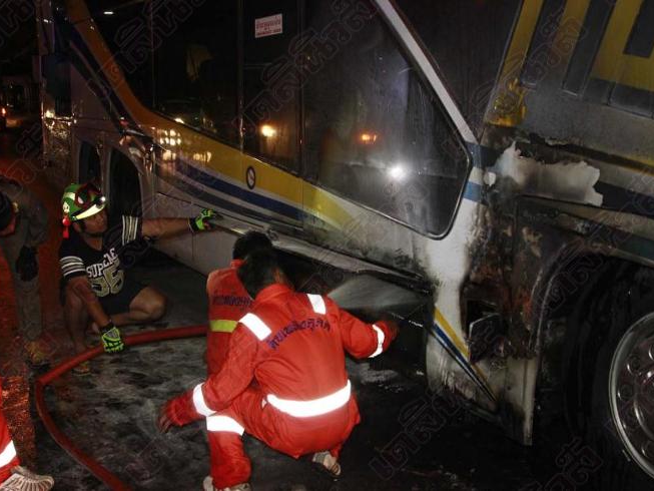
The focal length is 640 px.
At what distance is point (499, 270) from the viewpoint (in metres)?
2.86

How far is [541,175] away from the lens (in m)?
2.61

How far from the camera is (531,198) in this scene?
105 inches

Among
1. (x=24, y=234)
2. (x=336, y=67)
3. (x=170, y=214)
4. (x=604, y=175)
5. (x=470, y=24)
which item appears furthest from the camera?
(x=170, y=214)

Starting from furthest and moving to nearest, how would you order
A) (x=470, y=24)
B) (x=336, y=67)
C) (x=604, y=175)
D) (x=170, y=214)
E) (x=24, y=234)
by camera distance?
(x=170, y=214) > (x=24, y=234) > (x=336, y=67) > (x=470, y=24) > (x=604, y=175)

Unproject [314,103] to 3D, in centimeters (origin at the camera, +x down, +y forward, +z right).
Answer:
(-84, 378, -7)

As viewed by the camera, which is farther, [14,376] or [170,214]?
[170,214]

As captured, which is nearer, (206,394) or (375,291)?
(206,394)

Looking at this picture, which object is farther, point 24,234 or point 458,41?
point 24,234

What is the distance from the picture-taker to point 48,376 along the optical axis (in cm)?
385

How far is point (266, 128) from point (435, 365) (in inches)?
75.4

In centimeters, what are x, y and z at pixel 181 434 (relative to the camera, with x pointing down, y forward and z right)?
(100, 340, -77)

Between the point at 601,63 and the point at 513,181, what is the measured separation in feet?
1.89

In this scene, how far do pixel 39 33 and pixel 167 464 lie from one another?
654cm

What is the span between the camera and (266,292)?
8.37ft

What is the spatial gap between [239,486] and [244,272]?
0.90 metres

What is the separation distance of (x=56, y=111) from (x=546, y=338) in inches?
266

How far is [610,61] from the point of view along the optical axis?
2.37m

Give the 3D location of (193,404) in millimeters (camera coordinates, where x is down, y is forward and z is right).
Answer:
(634, 2552, -532)

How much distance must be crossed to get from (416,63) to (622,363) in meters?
1.61

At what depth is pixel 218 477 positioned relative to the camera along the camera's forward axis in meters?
2.69

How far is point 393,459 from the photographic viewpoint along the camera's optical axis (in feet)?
10.5

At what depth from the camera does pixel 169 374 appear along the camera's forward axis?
4.14 meters
